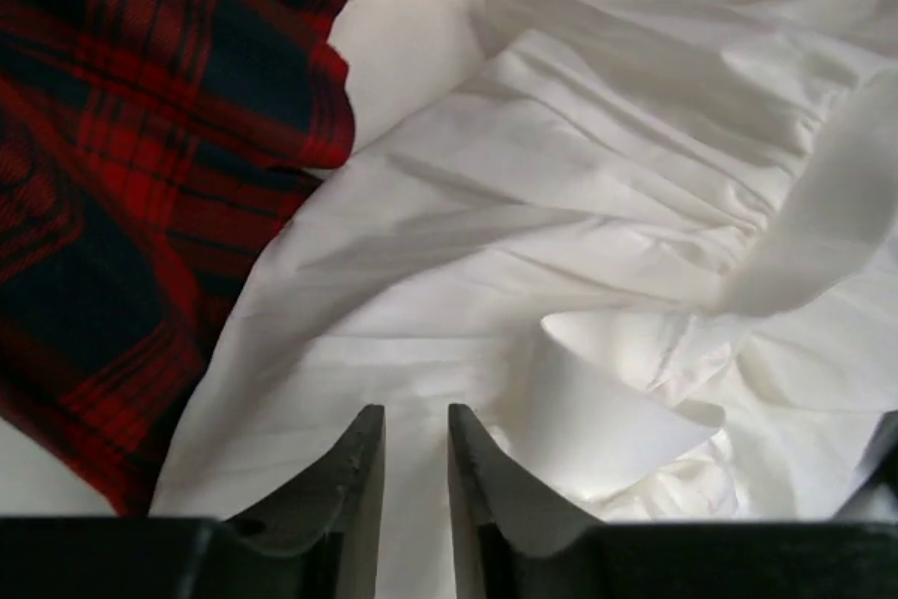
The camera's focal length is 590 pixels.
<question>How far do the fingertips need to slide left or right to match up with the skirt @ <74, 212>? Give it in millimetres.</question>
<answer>80 mm to the left</answer>
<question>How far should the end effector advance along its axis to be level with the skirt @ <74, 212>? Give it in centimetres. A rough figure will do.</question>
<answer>roughly 3 cm</answer>
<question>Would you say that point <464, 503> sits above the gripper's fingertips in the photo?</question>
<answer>no</answer>
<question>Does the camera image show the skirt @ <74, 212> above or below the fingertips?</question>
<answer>above</answer>
